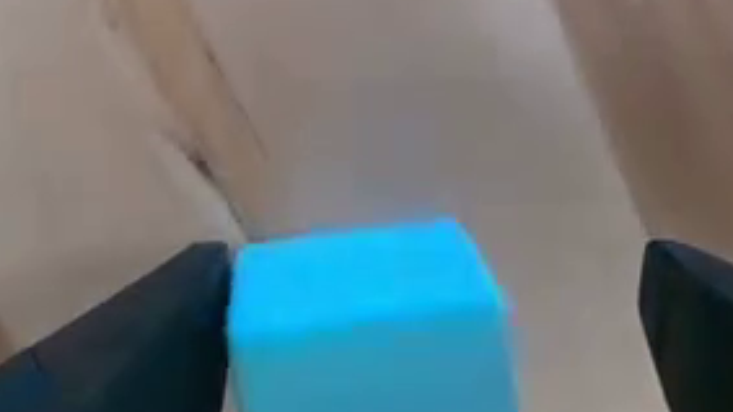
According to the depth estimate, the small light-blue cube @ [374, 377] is 92 mm from the camera.
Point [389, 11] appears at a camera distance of 112 mm.
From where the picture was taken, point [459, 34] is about 114 mm away.
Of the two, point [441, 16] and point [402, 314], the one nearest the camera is point [402, 314].
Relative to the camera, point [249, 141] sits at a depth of 116 mm.
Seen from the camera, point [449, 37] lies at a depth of 114 mm.
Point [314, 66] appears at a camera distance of 114 mm.
